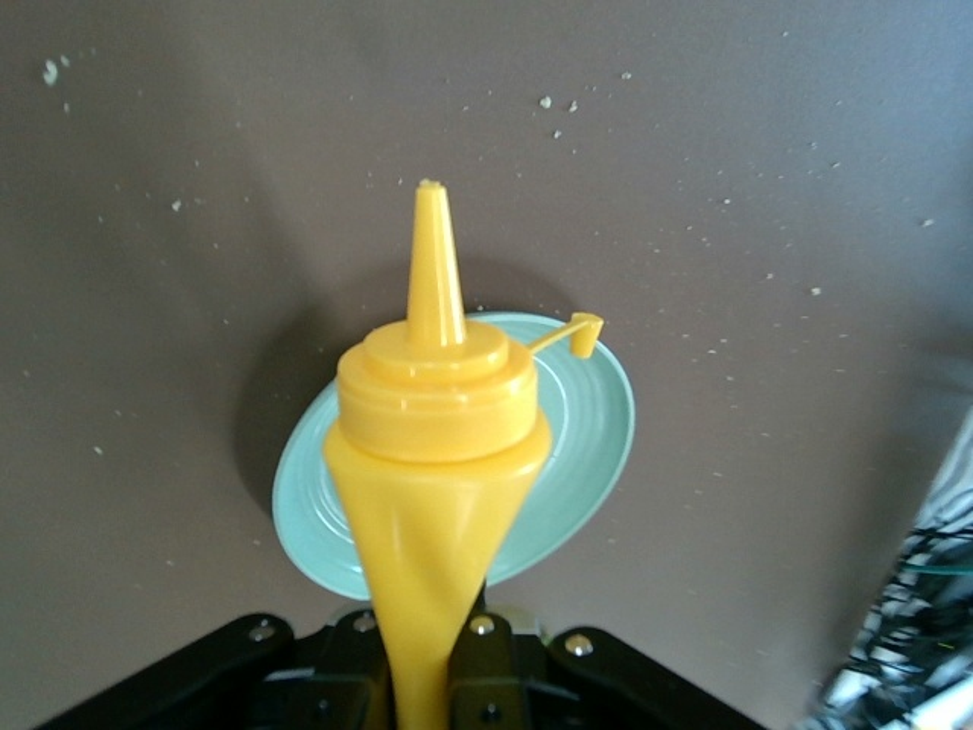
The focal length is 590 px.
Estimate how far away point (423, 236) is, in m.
0.114
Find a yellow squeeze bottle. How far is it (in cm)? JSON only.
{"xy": [437, 444], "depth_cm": 10.1}
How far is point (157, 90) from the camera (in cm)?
19.3
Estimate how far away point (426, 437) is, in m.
0.100
